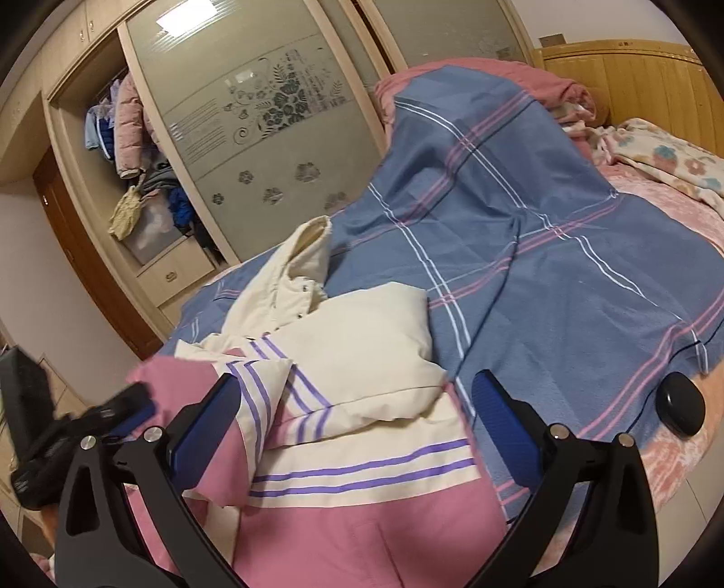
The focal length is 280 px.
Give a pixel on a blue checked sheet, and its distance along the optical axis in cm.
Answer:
[520, 253], 40.8 cm

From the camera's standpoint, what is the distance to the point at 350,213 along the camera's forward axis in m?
0.862

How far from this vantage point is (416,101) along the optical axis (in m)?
0.573

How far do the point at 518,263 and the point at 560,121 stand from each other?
49.9cm

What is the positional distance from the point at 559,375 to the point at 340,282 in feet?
1.393

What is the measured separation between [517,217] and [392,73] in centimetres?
87.3

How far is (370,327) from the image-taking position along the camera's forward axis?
319 millimetres

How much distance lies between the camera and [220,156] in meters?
0.882

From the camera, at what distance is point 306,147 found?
0.947 m

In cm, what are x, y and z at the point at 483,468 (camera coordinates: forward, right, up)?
(18.4, 10.5, -14.5)

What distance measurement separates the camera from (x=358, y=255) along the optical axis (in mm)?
624

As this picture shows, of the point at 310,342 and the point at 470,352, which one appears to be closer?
the point at 470,352

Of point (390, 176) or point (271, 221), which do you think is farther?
point (271, 221)

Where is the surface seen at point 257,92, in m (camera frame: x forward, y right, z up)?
(0.794, -0.377, 0.764)

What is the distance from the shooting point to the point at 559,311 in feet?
0.917

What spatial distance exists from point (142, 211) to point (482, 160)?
132.1cm

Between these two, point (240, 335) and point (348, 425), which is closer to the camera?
point (348, 425)

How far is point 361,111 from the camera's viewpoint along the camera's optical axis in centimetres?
91.6
